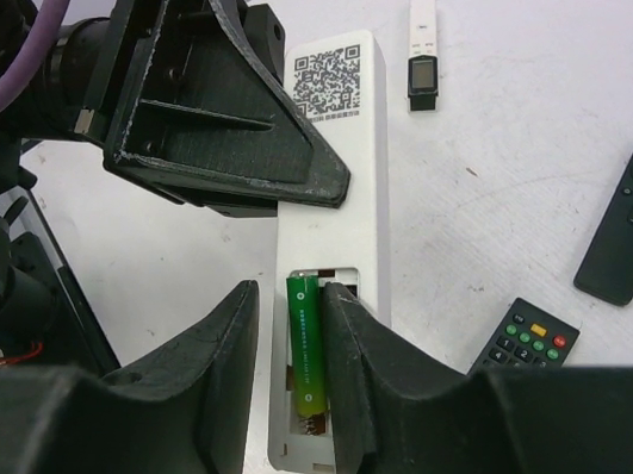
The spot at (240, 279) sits 16.3 inches from the camera.
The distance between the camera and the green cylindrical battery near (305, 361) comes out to 5.7 inches.
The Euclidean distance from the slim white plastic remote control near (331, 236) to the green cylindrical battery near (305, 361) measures 1.6 inches.
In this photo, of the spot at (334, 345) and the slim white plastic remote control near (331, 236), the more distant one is the slim white plastic remote control near (331, 236).
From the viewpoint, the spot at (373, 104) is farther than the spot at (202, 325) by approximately 2.2 inches.
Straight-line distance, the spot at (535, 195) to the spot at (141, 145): 13.5 inches.
